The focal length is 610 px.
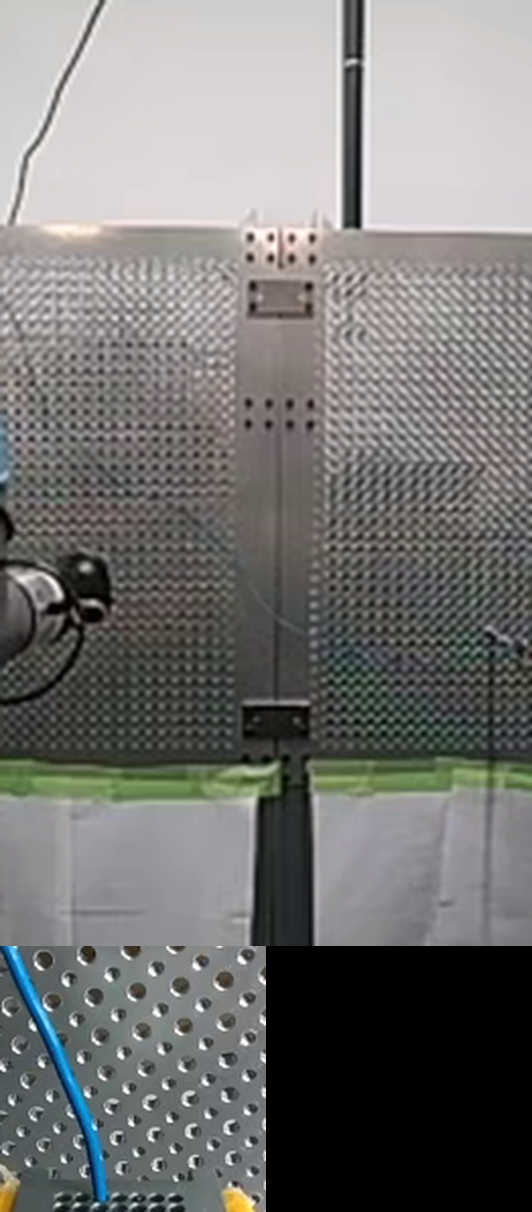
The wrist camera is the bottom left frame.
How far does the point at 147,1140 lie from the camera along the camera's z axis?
1.057 ft

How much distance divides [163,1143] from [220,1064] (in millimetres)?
54

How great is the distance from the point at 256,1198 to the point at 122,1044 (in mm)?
122

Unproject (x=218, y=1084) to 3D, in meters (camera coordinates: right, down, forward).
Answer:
(0.042, 0.003, 0.306)

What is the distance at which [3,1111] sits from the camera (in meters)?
0.314

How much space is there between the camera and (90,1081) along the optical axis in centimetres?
30.5

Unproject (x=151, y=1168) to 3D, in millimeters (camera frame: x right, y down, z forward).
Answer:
(10, 49, 332)

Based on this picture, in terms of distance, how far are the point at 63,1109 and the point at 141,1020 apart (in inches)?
2.48

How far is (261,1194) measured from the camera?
0.338 meters

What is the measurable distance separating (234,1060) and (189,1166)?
66mm

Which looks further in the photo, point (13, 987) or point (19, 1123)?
point (19, 1123)

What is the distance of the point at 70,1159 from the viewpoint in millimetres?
331

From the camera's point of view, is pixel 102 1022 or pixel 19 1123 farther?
pixel 19 1123

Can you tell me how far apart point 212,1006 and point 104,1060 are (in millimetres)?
58

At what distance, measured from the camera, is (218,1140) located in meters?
0.322

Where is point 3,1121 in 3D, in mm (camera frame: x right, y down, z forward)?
(-68, 22, 317)

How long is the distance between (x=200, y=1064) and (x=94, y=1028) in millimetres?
55

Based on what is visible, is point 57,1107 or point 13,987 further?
point 57,1107

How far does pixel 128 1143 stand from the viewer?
1.060ft

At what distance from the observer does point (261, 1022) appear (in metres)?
0.289

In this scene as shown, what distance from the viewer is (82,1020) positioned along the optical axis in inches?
11.54
